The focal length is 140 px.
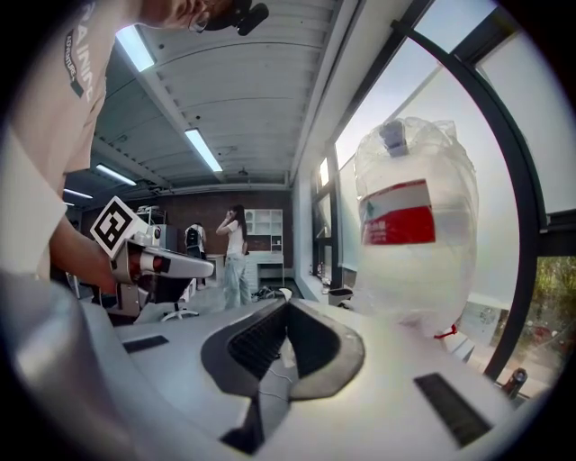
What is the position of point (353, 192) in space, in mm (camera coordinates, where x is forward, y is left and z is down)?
(1421, -714, -438)

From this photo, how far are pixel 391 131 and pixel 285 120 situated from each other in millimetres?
2215

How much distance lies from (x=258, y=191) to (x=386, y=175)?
3.869 metres

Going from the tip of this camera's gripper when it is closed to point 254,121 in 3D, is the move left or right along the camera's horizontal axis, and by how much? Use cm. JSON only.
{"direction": "left", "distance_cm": 55.0}

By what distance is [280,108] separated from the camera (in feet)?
5.062

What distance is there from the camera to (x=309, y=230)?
9.024ft

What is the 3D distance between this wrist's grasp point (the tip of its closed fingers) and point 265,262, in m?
3.119

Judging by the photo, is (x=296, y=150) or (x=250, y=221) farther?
(x=250, y=221)

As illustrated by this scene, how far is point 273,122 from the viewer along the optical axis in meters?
1.802

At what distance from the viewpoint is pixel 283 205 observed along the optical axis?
3825 mm

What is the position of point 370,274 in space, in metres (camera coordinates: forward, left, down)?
(0.237, -0.157, 0.085)

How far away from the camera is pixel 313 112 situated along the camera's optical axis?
1435 millimetres

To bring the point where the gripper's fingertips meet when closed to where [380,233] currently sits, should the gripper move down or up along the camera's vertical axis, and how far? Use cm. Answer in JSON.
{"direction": "up", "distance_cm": 4.8}

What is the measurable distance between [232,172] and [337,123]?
282.9cm

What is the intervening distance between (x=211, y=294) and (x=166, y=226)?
2.220m

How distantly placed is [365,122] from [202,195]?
419.7 cm

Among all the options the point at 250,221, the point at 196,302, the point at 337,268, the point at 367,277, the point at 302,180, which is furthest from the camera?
the point at 250,221

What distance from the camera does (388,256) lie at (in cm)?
20.0

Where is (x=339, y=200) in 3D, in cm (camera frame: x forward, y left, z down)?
(174.4, -67.1, -41.3)

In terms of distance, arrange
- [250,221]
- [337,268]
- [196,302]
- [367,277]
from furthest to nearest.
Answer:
1. [250,221]
2. [196,302]
3. [337,268]
4. [367,277]

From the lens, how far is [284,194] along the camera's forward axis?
385.4 centimetres

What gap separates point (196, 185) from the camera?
11.692ft

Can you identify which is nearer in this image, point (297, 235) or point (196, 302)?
point (196, 302)

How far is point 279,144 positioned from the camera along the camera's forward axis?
237.6 centimetres

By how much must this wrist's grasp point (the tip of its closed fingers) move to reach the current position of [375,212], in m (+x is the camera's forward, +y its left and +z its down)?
(0.119, -0.165, -0.088)

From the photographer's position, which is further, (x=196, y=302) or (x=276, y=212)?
(x=276, y=212)

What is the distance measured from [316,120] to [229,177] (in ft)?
9.792
